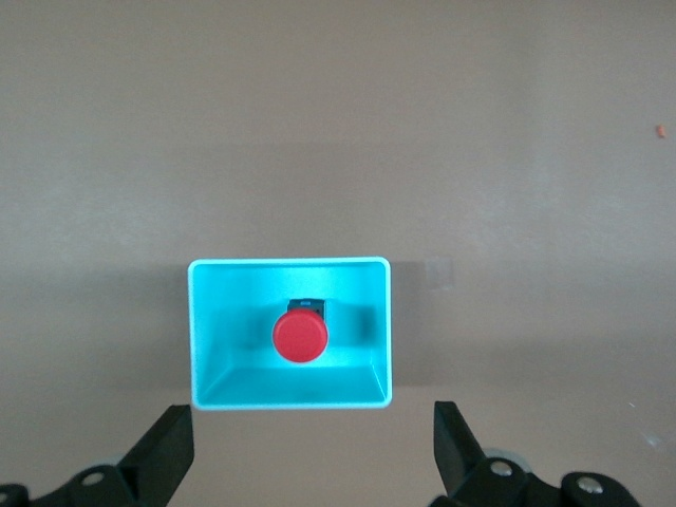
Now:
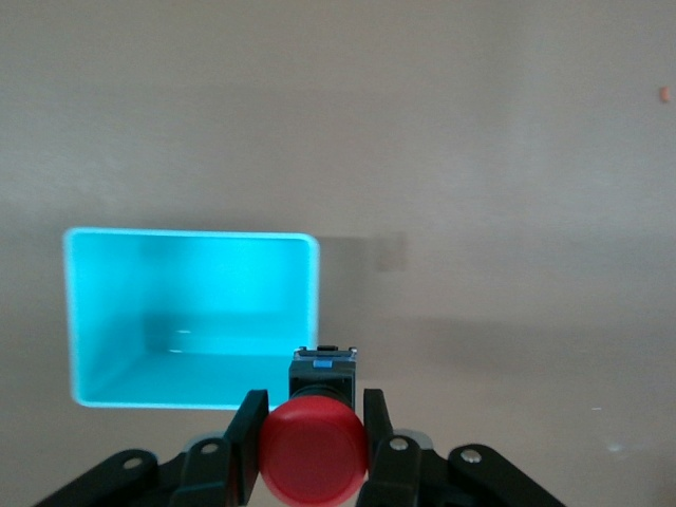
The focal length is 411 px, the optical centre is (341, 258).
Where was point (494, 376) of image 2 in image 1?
[538, 378]
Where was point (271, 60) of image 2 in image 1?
[336, 121]
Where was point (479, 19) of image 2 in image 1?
[502, 80]
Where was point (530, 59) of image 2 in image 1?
[547, 109]
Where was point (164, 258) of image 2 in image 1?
[249, 286]
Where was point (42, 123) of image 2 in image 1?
[150, 179]
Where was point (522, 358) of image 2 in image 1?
[561, 361]
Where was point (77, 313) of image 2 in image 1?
[196, 330]
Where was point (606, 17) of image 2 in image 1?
[605, 74]
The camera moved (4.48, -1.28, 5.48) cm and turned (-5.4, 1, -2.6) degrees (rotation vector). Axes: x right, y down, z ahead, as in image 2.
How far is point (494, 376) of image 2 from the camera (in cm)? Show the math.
Match in image 1: (538, 378)
Lens distortion: small
Corrected for the turn = (538, 378) rotated by (5.4, -1, 2.6) degrees = (520, 344)
Parallax in y = 344 − 376 = -32 px
Pixels from centre = 344 − 258 = 86 px
Depth = (focal length × move down − pixels from centre × move ahead) / parallax = (411 × (-1.28) − 86 × 5.48) / (-32) = (-526.08 − 471.28) / (-32) = -997.36 / (-32) = 31.2 cm
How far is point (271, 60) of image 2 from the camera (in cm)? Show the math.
Match in image 1: (336, 121)
Lens distortion: small
Corrected for the turn = (336, 121) rotated by (5.4, -1, 2.6) degrees = (336, 76)
Parallax in x = 336 − 271 = 65 px
Pixels from centre = 336 − 341 = -5 px
Depth = (focal length × move right − pixels from centre × move ahead) / parallax = (411 × 4.48 − (-5) × 5.48) / 65 = (1841.28 − (-27.4)) / 65 = 1868.68 / 65 = 28.7 cm
